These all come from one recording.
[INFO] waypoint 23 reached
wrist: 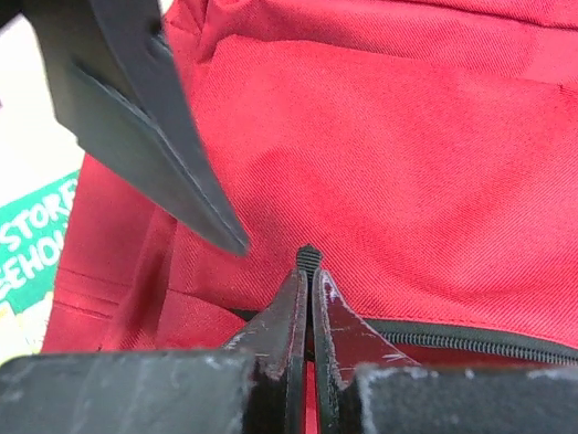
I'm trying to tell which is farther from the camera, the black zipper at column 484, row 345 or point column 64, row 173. Point column 64, row 173 is the more distant one.
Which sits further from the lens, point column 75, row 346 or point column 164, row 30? My answer is point column 75, row 346.
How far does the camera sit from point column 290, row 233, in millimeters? About 200 mm from the camera.
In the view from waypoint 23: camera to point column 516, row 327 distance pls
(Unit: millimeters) The depth is 165 mm.
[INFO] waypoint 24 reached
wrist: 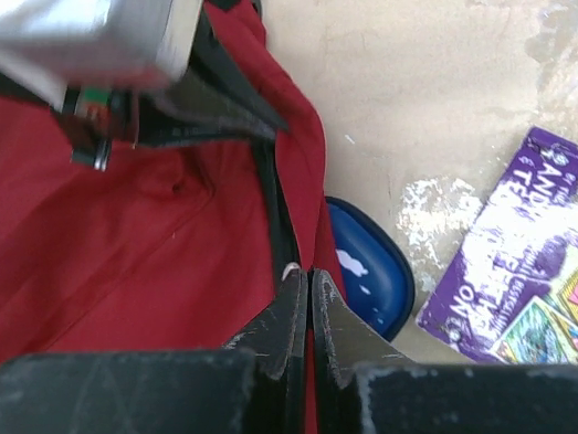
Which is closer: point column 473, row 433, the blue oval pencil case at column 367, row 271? The closer one is point column 473, row 433.
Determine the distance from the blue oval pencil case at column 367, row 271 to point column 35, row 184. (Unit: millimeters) About 202 mm, straight-line.
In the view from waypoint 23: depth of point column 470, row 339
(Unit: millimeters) It's 162 mm away.
